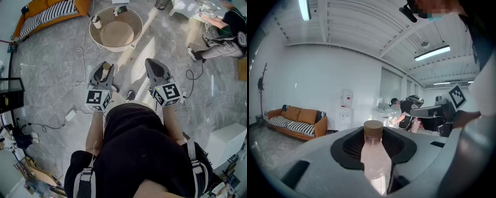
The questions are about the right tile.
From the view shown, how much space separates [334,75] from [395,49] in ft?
7.006

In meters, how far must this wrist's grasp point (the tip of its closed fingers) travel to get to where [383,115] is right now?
1.589

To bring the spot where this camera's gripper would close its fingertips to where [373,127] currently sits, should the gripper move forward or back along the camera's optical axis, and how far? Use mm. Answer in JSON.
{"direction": "back", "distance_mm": 24}

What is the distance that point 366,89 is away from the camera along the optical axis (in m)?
1.906

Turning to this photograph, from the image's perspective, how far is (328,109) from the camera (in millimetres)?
1394

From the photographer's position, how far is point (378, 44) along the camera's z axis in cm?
147.1

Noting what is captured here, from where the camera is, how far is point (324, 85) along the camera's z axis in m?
1.334

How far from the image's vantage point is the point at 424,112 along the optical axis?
132 millimetres

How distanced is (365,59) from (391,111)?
2.069m

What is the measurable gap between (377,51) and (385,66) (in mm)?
763

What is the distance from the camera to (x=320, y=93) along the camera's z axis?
128.4 cm

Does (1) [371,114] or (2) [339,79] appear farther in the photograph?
(1) [371,114]

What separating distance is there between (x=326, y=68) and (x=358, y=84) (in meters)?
1.119

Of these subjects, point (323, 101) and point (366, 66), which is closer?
point (323, 101)

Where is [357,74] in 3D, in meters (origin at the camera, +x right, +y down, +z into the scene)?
(-0.479, -0.742, 1.759)

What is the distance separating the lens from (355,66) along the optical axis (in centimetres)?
171.2

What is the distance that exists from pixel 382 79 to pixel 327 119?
2.431 meters

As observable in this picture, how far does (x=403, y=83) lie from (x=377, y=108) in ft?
6.974

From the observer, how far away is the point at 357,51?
67.84 inches

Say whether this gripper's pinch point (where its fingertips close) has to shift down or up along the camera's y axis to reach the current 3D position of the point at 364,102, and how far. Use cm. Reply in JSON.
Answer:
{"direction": "down", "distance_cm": 8.6}

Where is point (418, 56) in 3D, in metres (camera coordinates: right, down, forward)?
(1.400, -1.283, 1.280)

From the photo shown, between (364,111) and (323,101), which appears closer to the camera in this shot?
(323,101)

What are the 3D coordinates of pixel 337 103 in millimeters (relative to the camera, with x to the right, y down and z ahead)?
(-989, 144, 1516)

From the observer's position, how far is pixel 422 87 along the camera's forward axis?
4190 mm

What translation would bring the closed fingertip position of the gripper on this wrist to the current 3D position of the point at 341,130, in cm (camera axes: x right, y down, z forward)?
(-81.0, 77.3, 117.1)
